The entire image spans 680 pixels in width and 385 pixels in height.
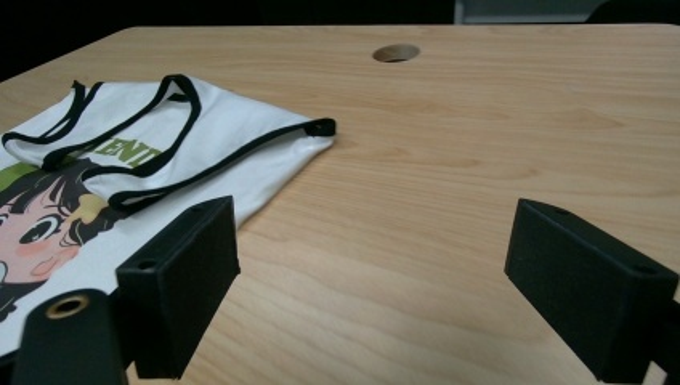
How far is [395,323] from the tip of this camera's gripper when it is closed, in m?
0.065

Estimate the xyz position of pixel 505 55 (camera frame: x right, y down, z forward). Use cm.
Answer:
(15.5, -12.7, 32.3)

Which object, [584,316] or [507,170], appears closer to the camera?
[584,316]

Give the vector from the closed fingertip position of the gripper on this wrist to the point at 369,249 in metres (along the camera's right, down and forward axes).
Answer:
(0.007, 0.023, 0.069)

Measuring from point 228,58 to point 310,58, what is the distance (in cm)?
11.5

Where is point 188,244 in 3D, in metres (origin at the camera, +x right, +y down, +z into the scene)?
(-0.032, 0.011, 0.073)

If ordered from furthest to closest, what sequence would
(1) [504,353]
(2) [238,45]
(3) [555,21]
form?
(3) [555,21] → (2) [238,45] → (1) [504,353]

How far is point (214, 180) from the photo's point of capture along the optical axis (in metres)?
0.243

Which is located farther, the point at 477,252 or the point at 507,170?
the point at 507,170

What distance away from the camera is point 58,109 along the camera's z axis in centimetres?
37.7

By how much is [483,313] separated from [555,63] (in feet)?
0.835

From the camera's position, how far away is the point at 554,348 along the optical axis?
0.133 m

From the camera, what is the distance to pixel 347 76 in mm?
343

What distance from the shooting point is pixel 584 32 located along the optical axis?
0.333 m

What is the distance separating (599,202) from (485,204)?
0.184ft

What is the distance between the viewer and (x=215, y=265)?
8.6cm

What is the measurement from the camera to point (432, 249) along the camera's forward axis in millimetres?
175

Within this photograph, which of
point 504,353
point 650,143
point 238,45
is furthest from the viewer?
point 238,45

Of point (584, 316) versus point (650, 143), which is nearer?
point (584, 316)

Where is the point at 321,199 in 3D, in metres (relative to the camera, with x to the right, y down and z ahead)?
(-0.011, 0.005, 0.215)

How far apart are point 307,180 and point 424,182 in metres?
0.075

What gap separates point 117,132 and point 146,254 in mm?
313

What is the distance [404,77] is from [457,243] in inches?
7.66

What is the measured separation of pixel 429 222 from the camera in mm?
189

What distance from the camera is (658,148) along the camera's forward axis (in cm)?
20.3

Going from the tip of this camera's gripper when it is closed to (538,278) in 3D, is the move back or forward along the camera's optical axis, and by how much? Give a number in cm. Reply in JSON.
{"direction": "back", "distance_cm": 2.5}

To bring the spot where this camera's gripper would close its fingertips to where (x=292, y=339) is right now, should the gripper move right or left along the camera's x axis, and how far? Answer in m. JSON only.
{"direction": "left", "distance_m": 0.029}
